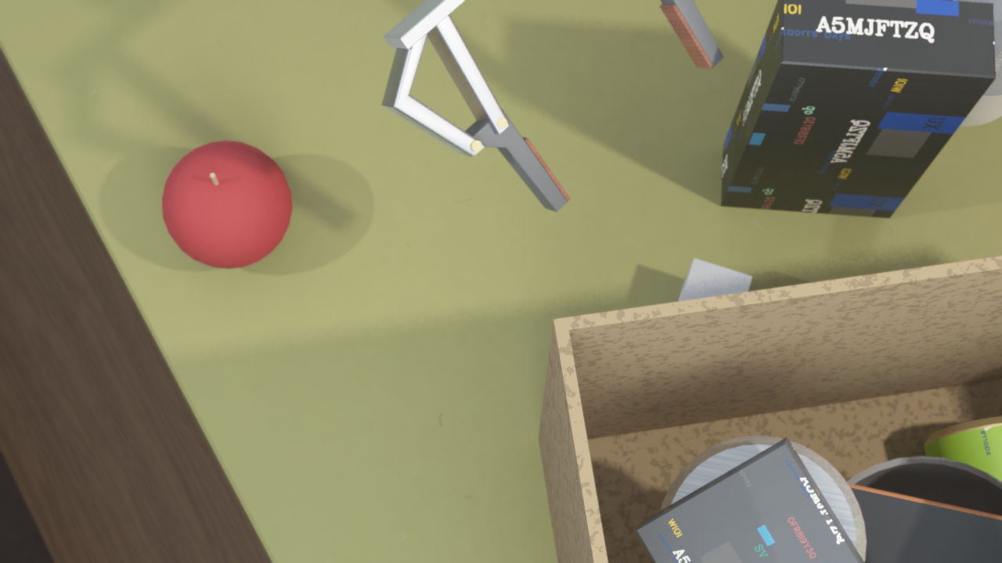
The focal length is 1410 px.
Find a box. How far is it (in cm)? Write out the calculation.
Position in the image: (854, 102)
Edges: (741, 97), (969, 112)
Apparent size = √((969 − 741)² + (112 − 97)²) = 228 px
Real size ≈ 11.1 cm
Depth = focal length × real size ÷ apparent size = 1410 × 11.1 ÷ 228 = 68.6 cm
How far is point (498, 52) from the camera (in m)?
0.796
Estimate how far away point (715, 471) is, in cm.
58.5
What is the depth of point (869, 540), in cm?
60.6
